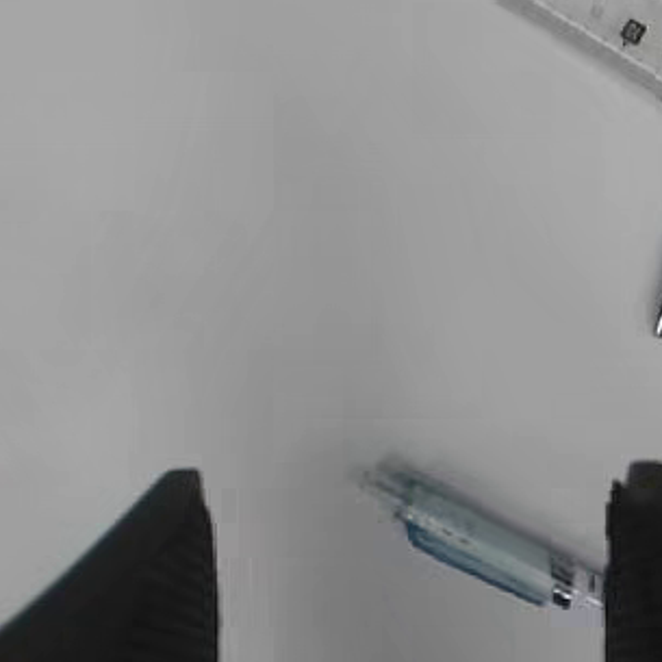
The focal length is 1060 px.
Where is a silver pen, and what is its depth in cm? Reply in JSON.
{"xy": [443, 522], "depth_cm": 27.4}
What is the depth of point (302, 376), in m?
0.277
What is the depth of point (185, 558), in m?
0.102
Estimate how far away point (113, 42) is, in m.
0.262
